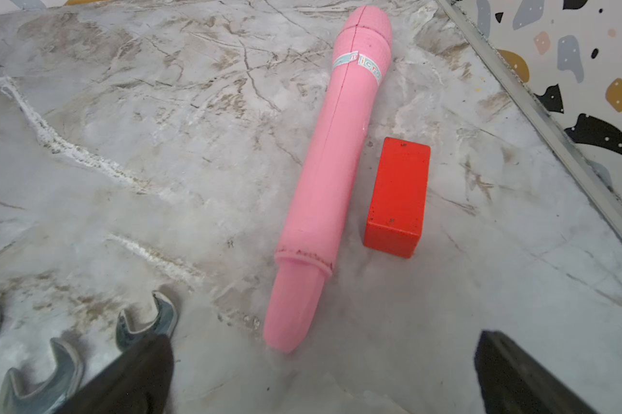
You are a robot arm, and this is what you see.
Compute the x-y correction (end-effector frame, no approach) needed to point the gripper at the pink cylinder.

right by 0.4 cm, up by 0.1 cm

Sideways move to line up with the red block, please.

right by 3.7 cm

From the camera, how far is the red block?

about 17.6 cm

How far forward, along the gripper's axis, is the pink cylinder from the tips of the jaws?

about 9.5 cm

